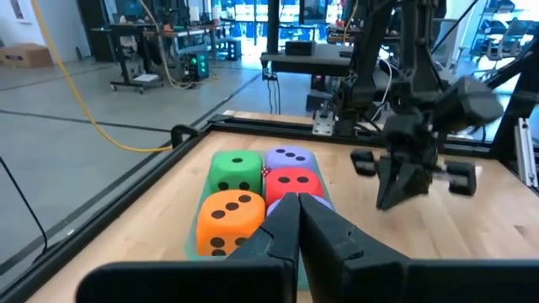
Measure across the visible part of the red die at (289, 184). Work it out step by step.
True span ≈ 8.0 cm
Edges: (265, 190), (318, 178)
Span in the image = √((318 - 265)² + (190 - 178)²) = 54 px
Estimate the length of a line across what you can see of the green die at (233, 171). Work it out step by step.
True span ≈ 8.1 cm
Edges: (210, 171), (261, 172)
Span in the image = √((261 - 210)² + (172 - 171)²) = 51 px
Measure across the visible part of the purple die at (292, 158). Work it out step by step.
True span ≈ 8.4 cm
Edges: (265, 157), (315, 159)
Span in the image = √((315 - 265)² + (159 - 157)²) = 50 px
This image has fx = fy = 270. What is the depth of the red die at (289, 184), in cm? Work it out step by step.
Distance = focal length · true span / span in the image = 270 · 8.0 / 54 = 40.0 cm
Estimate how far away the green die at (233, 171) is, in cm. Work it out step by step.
Distance = focal length · true span / span in the image = 270 · 8.1 / 51 = 42.9 cm
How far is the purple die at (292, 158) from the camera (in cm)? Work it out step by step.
Distance = focal length · true span / span in the image = 270 · 8.4 / 50 = 45.4 cm
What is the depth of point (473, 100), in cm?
35.4
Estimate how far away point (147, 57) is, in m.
4.543
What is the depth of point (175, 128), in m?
0.708
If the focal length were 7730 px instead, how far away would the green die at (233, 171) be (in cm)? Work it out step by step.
Distance = focal length · true span / span in the image = 7730 · 8.1 / 51 = 1227.7 cm
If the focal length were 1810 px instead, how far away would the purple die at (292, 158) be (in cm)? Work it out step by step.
Distance = focal length · true span / span in the image = 1810 · 8.4 / 50 = 304.1 cm
